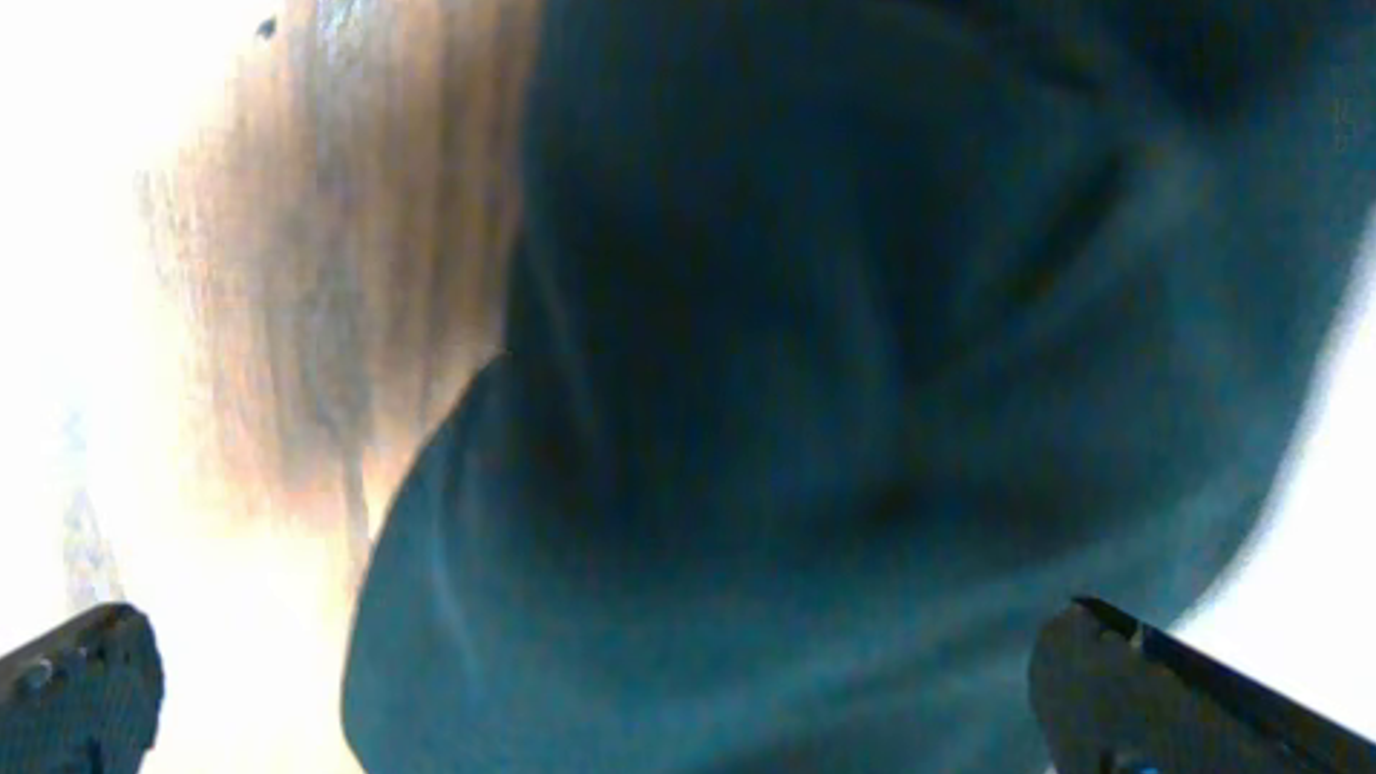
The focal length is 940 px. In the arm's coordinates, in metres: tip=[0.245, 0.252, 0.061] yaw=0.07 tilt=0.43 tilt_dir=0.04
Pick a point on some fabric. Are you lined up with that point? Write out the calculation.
Fabric: pixel (960, 165)
Spot straight below the gripper: (407, 333)
Error right in the image ≈ 0.072 m
Error up in the image ≈ 0.033 m
Image right, in the arm's axes = (cos(yaw), sin(yaw)) = (cos(0.07), sin(0.07)) = (0.998, 0.070)
Image up, in the arm's axes = (-sin(yaw), cos(yaw)) = (-0.070, 0.998)
Move = error right × image right + error up × image up = 0.072 × (0.998, 0.070) + 0.033 × (-0.070, 0.998) = (0.070, 0.038) m
New position = tip + move = (0.245, 0.252) + (0.070, 0.038) = (0.315, 0.290) m
Length of the move = √(0.070² + 0.038²) = 0.080 m
Lined up (within 0.02 m)? 0.080 ≥ 0.02, so no
